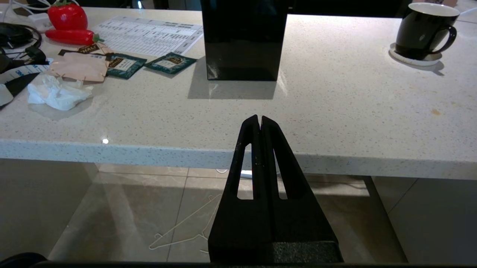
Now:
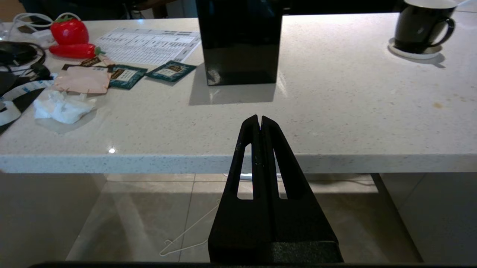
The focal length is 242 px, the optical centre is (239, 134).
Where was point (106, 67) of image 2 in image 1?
[104, 55]
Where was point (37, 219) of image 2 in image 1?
[25, 207]
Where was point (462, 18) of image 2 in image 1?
[463, 28]
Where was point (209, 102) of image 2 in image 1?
[209, 96]
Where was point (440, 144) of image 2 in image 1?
[437, 151]
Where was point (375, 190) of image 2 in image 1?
[367, 194]
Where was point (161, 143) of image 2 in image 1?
[158, 135]
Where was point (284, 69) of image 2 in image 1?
[285, 68]
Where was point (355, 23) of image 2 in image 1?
[357, 26]
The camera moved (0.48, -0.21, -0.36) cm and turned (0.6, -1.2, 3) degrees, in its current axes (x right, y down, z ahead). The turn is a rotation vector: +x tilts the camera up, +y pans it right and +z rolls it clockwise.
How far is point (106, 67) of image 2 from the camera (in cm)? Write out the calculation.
Match in image 1: (104, 55)
Lens distortion: small
Corrected for the turn = (104, 55) rotated by (-0.6, 1.2, -3) degrees = (107, 66)
Disparity in x = 107 - 106 = 1 px, too small to triangulate
Depth by eye ≈ 48.8 cm
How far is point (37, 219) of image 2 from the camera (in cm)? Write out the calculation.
Match in image 1: (25, 207)
Lens distortion: too large to triangulate
Depth by eye ≈ 91.3 cm
